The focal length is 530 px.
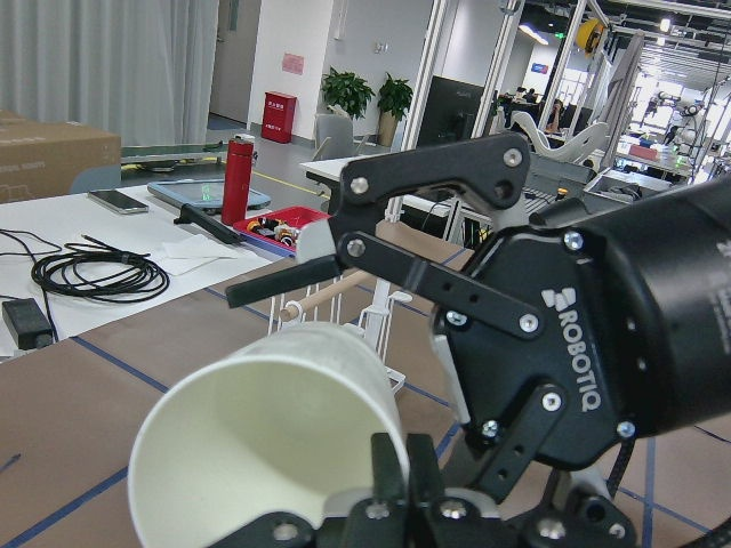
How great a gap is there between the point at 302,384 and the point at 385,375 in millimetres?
37

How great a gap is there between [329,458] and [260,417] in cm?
3.2

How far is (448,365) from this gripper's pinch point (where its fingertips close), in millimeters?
33

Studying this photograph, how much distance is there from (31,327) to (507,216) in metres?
0.817

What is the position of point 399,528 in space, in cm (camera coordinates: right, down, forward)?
(0.6, 5.1, 10.8)

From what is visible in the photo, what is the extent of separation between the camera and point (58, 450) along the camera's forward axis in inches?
20.66

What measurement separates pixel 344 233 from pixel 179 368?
586mm

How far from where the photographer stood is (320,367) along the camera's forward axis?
0.154 metres

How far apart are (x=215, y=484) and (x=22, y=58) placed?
3.934 meters

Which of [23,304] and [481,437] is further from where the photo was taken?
[23,304]

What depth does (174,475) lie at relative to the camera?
174 mm

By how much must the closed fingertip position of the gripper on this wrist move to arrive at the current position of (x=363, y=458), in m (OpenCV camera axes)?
(-0.014, 0.012, 0.042)

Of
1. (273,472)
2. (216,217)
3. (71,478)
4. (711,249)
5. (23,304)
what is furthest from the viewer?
(216,217)

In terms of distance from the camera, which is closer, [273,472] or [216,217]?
[273,472]

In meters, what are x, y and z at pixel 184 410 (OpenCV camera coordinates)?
(-0.062, 0.045, 0.178)

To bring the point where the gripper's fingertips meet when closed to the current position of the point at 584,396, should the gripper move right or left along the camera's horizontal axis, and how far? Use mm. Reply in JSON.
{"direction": "right", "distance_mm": 57}

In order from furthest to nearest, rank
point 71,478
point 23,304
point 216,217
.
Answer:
point 216,217, point 23,304, point 71,478

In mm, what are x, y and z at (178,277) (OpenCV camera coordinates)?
(-384, 4, 1075)

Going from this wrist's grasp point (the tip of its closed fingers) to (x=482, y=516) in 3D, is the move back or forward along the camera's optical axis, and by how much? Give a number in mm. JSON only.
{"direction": "back", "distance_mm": 48}

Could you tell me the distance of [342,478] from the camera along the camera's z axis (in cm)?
20.5

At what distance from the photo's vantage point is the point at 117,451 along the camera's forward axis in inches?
21.22

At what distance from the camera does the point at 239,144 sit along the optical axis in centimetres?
132.2

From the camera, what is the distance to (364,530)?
107mm

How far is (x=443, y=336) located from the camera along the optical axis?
6.71 inches

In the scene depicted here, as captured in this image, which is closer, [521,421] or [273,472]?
[521,421]

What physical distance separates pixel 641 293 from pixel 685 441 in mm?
775

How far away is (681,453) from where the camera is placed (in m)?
0.745
